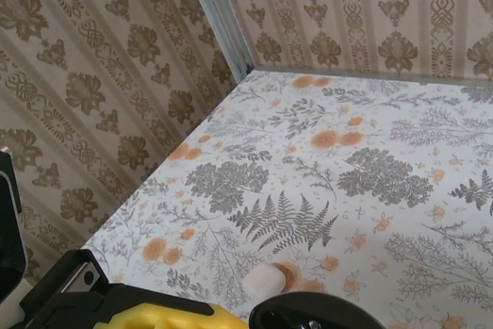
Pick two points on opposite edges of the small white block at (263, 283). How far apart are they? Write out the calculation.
True span ~ 4.4 cm
Opposite edges: (251, 296), (278, 268)
Apparent span = sqrt((278 - 251)**2 + (296 - 268)**2) = 39 px
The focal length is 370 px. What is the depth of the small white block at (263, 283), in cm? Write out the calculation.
Distance = focal length * true span / apparent span = 370 * 4.4 / 39 = 41.7 cm
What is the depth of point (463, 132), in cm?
47.9
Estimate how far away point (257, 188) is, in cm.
55.0
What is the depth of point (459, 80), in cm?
55.7
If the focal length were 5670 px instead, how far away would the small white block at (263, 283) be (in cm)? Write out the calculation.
Distance = focal length * true span / apparent span = 5670 * 4.4 / 39 = 639.7 cm
